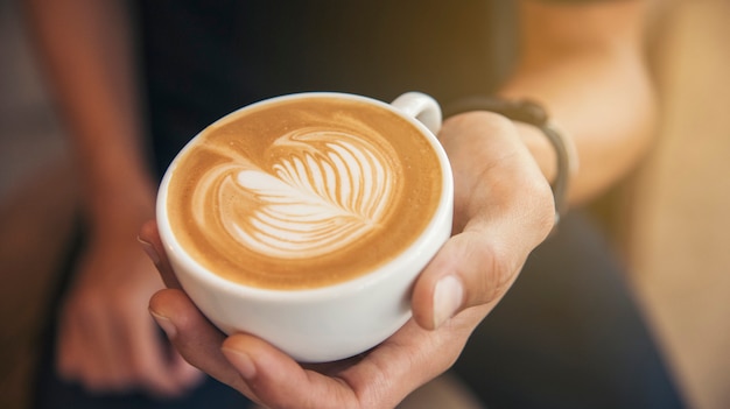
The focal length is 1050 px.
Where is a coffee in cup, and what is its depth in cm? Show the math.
Location: (309, 219)
Opposite edges: (174, 268), (449, 168)
Size in pixels = sqrt((449 - 174)^2 + (268 - 168)^2) = 293 px
Actual size: about 9.8 cm
Distance = focal length * actual size / size in pixels = 1050 * 9.8 / 293 = 35.1 cm
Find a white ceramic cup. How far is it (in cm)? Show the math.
Location: (330, 304)
Opposite edges: (223, 330), (451, 199)
Size in pixels = sqrt((451 - 223)^2 + (330 - 199)^2) = 263 px
Actual size: about 8.4 cm
Distance = focal length * actual size / size in pixels = 1050 * 8.4 / 263 = 33.5 cm
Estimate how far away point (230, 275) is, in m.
0.334
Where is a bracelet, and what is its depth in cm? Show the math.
Location: (537, 121)
Opposite edges: (471, 97), (571, 173)
Size in pixels = sqrt((571 - 471)^2 + (173 - 97)^2) = 126 px
Actual size: about 5.4 cm
Distance = focal length * actual size / size in pixels = 1050 * 5.4 / 126 = 45.0 cm
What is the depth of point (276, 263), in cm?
33.6
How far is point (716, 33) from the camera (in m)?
0.659
